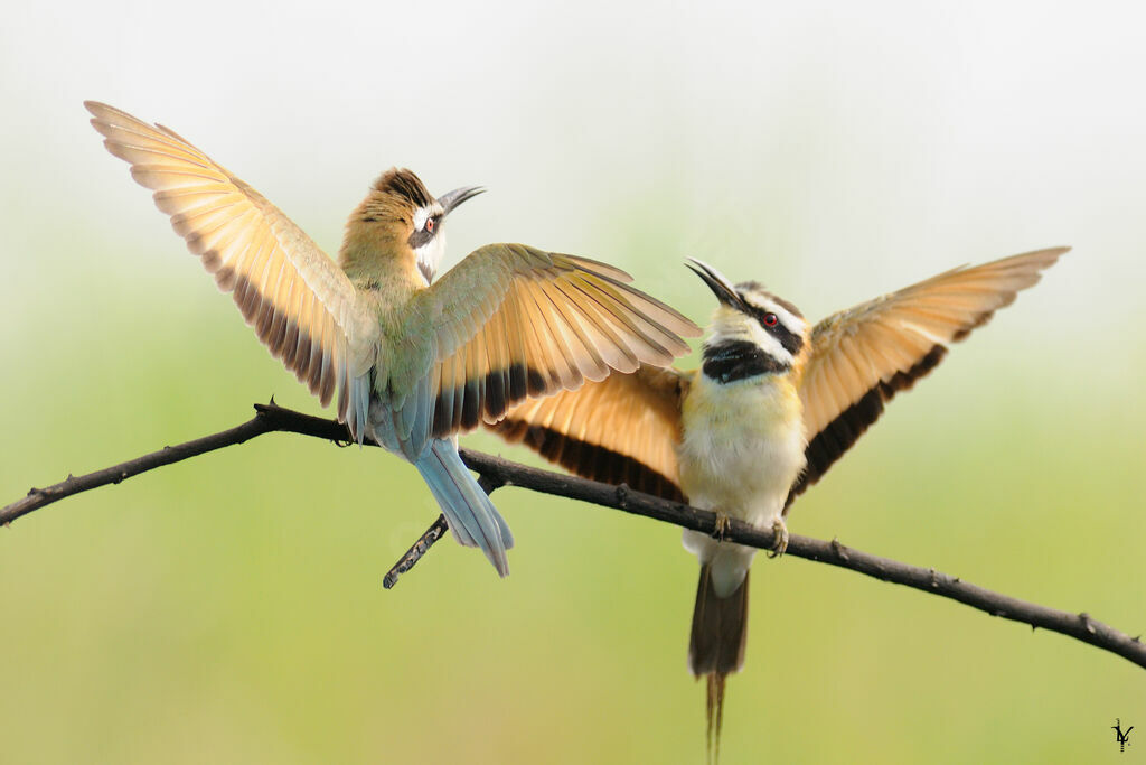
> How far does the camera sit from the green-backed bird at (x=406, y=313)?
The distance from the camera to the green-backed bird at (x=406, y=313) is 582 mm.
